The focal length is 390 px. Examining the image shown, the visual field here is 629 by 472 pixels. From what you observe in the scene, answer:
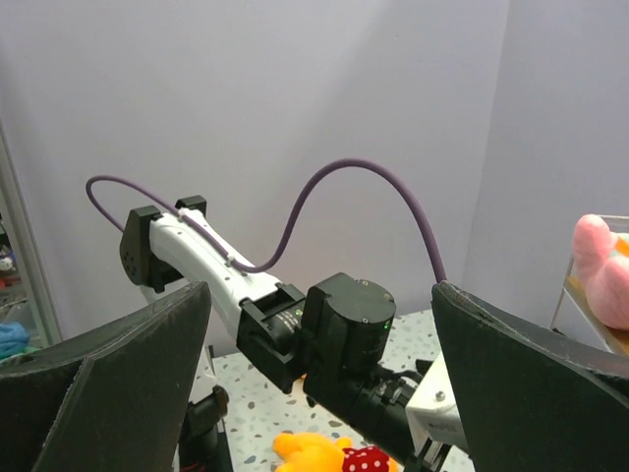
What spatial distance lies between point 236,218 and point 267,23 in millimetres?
381

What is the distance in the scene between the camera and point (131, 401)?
0.292ft

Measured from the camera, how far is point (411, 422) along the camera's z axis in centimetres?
25.6

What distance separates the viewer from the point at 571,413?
0.066 m

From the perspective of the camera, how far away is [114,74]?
64.6cm

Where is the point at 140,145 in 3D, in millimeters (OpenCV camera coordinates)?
(-333, -177, 703)

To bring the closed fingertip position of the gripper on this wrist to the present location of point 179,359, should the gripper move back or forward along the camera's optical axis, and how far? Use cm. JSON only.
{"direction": "back", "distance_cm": 3.2}

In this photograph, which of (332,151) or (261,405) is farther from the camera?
(332,151)

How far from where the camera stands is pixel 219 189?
0.786 metres

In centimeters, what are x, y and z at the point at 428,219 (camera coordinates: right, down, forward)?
(28.1, -5.8, 101.6)

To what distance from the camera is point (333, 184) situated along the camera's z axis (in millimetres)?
874

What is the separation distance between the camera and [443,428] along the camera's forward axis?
24.2 cm

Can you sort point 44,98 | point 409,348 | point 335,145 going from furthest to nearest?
point 409,348, point 335,145, point 44,98

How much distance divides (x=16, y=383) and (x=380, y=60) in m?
0.863

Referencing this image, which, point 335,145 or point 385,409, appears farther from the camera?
point 335,145

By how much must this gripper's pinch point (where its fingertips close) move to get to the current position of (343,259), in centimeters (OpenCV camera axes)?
(5.4, 2.5, 81.6)

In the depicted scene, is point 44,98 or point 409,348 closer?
point 44,98

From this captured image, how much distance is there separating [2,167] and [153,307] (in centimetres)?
71.1

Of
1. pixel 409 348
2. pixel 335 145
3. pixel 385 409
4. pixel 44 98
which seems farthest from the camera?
pixel 409 348

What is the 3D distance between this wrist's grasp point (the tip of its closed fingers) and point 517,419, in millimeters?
82

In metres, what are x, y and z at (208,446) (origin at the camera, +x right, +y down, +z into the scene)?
(-0.187, 0.338, 0.632)

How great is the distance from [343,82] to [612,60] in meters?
0.483

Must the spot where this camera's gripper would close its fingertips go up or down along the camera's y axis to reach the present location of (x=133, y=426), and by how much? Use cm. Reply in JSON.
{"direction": "down", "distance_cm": 2.5}

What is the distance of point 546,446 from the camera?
74 millimetres

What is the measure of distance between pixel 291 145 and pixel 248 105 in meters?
0.117

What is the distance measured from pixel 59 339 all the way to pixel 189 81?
572mm

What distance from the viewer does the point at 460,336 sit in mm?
118
